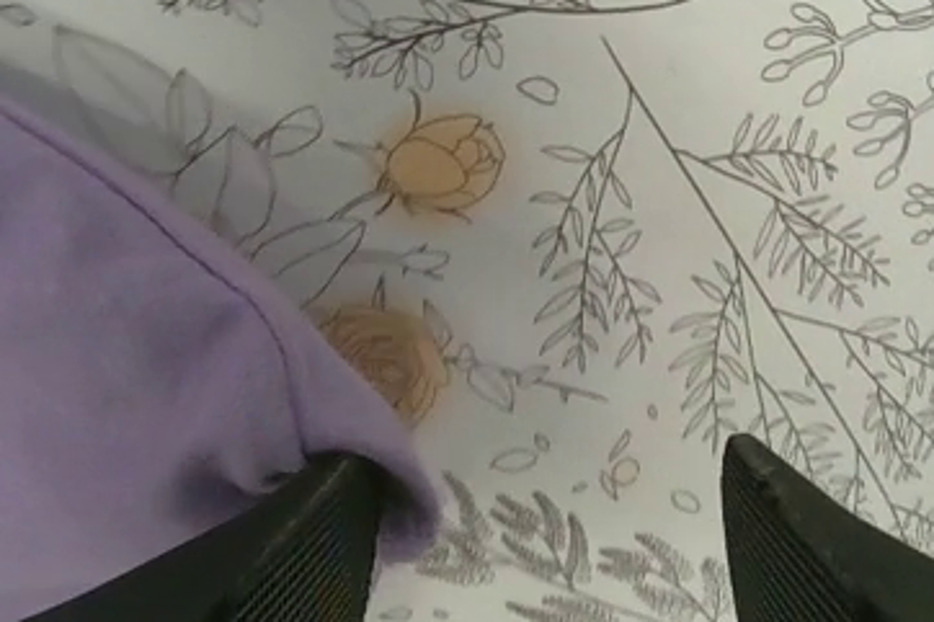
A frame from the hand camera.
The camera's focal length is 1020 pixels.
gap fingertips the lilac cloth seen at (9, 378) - 8.1 centimeters.
